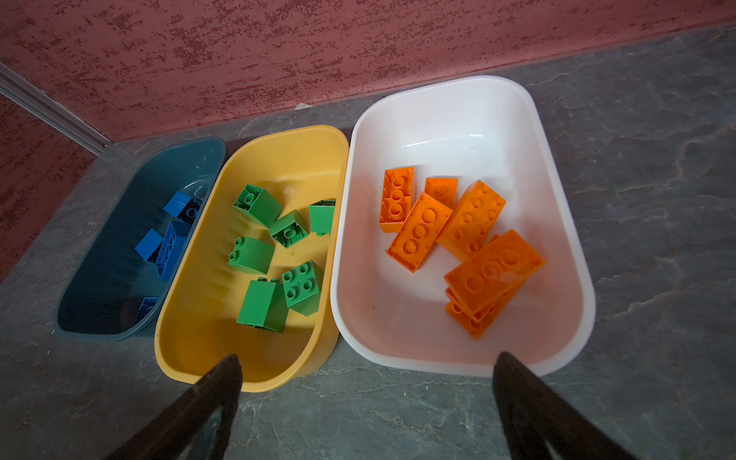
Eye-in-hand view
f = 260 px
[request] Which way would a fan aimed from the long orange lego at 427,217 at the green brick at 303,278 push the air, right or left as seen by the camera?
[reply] Left
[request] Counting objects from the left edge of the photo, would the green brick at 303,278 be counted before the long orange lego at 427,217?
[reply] Yes
